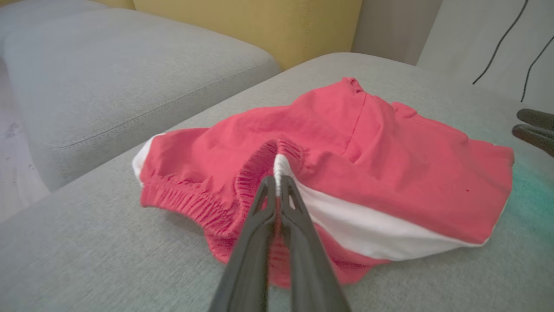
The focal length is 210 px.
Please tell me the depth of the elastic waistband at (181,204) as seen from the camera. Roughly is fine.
14 centimeters

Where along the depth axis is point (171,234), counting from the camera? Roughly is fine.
16 centimeters

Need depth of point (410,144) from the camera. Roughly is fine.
22 centimeters

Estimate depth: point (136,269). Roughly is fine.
14 centimeters

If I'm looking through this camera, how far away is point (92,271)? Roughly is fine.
14 centimeters

